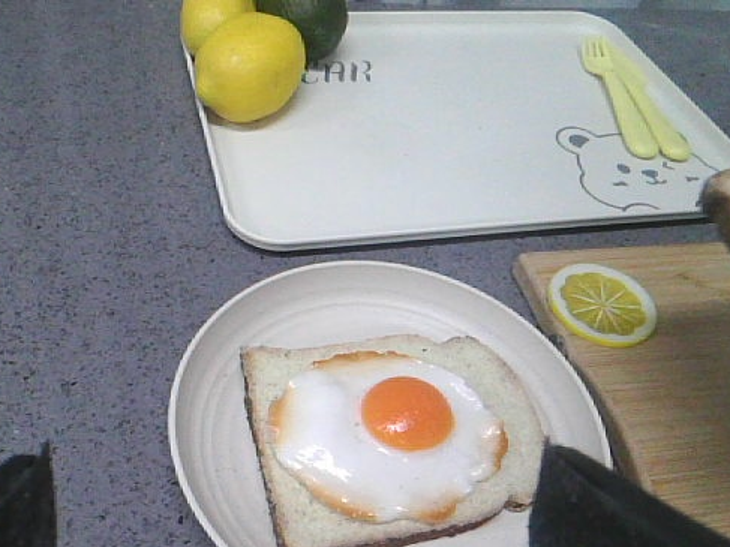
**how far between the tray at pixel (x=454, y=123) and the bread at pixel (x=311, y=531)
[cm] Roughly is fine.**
35

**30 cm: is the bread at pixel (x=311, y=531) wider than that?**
no

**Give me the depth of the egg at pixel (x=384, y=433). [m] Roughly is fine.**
0.32

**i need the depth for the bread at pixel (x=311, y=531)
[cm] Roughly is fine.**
30

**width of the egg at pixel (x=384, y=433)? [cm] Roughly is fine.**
9

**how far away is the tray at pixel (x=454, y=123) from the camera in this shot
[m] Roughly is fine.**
0.54

